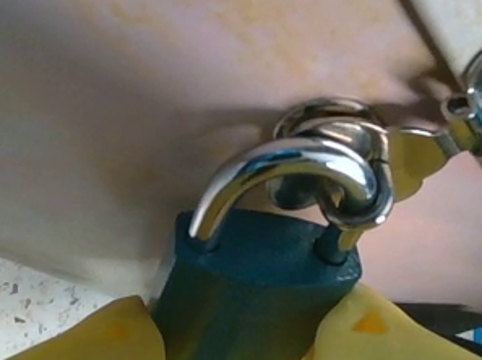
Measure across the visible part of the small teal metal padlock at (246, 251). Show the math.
Actual size ~ 2.3 cm
Edge pixels: (177, 221), (343, 294)
Apparent size = sqrt((343 - 177)**2 + (294 - 221)**2) = 181 px
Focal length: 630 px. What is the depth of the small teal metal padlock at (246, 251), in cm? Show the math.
Distance from the camera = focal length * actual size / apparent size = 630 * 2.3 / 181 = 8.0 cm
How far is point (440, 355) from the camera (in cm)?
7.2
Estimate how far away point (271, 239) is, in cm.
8.1
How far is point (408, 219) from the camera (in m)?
0.103
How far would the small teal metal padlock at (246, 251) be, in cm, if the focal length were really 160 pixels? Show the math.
Distance from the camera = focal length * actual size / apparent size = 160 * 2.3 / 181 = 2.0 cm
